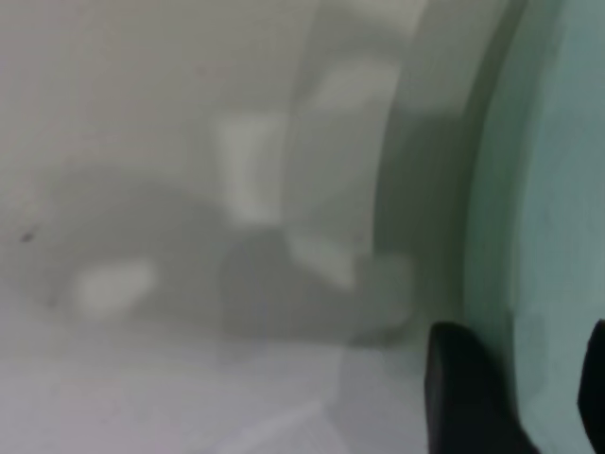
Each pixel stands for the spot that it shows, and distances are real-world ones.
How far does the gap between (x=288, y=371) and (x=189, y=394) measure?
0.070 feet

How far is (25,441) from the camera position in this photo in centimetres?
10.6

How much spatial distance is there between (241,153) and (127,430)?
0.190ft

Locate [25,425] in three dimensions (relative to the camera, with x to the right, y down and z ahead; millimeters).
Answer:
(-51, 34, 105)

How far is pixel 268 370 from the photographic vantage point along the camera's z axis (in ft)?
0.403

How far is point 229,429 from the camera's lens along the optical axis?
0.121 m

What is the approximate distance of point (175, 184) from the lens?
0.108 m

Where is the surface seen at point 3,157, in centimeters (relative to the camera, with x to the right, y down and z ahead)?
(-5.0, -1.3, 9.6)

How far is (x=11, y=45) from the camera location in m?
0.094

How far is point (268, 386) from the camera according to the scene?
0.123 metres

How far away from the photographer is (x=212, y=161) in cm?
10.9

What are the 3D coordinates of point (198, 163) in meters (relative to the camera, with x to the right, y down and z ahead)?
(-0.021, -0.013, 0.108)

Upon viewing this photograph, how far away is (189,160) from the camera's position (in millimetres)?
108

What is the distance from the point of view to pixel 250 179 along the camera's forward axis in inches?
4.44
